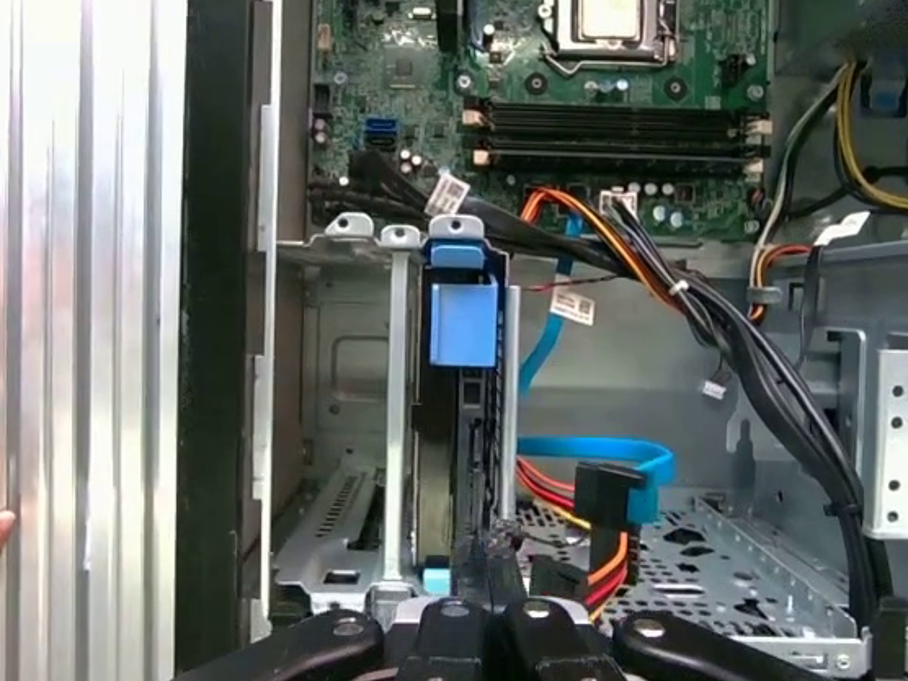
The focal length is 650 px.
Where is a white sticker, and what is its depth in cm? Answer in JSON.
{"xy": [569, 304], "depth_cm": 30.7}
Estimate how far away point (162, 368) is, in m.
0.365
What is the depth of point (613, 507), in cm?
15.2
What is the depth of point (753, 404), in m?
0.252
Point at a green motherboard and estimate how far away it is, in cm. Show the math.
Pixel: (387, 75)
Edge pixels: (313, 67), (766, 77)
Size in pixels = sqrt((766 - 313)^2 + (77 - 67)^2) = 453 px
Physical size: about 24.3 cm
Depth = focal length * physical size / size in pixels = 650 * 24.3 / 453 = 34.9 cm
